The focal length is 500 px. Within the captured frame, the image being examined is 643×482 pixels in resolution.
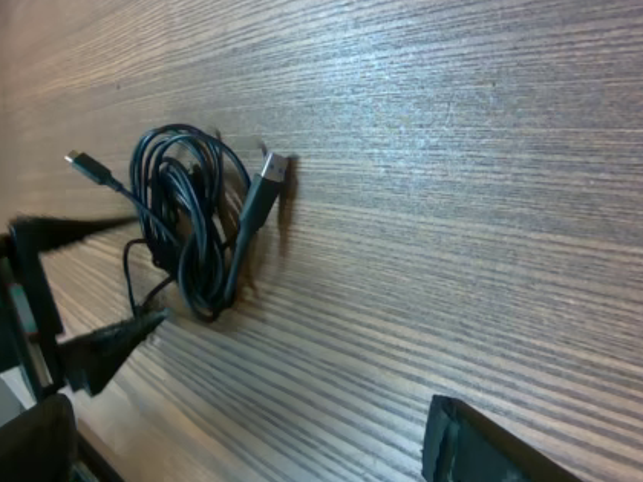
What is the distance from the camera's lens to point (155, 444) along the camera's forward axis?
14.92 inches

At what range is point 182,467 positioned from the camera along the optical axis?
1.152 feet

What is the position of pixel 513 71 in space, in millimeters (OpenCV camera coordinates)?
(62, -56, 172)

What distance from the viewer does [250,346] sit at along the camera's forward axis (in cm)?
28.2

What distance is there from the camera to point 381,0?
0.663 ft

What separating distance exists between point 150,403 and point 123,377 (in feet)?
0.16

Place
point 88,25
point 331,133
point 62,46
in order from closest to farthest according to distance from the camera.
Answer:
1. point 331,133
2. point 88,25
3. point 62,46

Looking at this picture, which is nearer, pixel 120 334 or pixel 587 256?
pixel 587 256

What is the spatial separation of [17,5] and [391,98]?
51.4cm

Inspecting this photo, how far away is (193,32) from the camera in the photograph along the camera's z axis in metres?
0.29

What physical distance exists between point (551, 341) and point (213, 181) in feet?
0.62

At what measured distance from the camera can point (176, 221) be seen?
12.15 inches

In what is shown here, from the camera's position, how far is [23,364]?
0.832ft

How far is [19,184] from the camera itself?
1.854ft

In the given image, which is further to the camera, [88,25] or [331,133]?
[88,25]

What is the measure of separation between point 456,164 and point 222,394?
204 millimetres

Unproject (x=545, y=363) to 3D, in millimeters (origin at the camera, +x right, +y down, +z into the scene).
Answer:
(74, 41, 175)

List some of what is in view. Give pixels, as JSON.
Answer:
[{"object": "cables", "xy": [192, 219]}]
